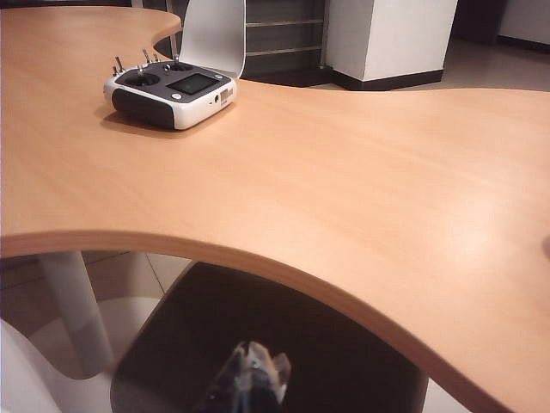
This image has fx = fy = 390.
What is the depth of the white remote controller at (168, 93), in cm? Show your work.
Physical size ≈ 16.9 cm
Edges: (110, 79), (223, 107)
Size in pixels = √((223 − 110)² + (107 − 79)²) = 116 px
Distance = focal length × physical size / size in pixels = 390 × 16.9 / 116 = 56.8 cm
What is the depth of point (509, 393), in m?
0.233
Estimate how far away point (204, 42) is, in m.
2.061
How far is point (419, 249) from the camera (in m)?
0.347
